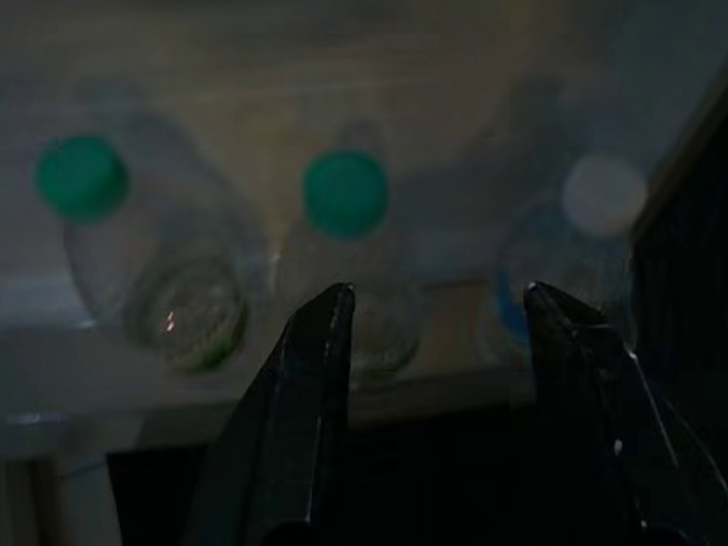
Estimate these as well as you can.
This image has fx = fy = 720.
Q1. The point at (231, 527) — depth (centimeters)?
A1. I'd estimate 7.0 cm.

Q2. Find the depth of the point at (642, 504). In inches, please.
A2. Looks like 2.7 in.

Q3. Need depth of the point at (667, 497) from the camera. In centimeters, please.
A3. It's roughly 6.9 cm from the lens.

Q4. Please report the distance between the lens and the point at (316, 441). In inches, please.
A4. The depth is 2.9 in.

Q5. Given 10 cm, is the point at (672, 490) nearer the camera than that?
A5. yes

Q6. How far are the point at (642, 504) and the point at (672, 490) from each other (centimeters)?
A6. Straight line: 0.4 cm.

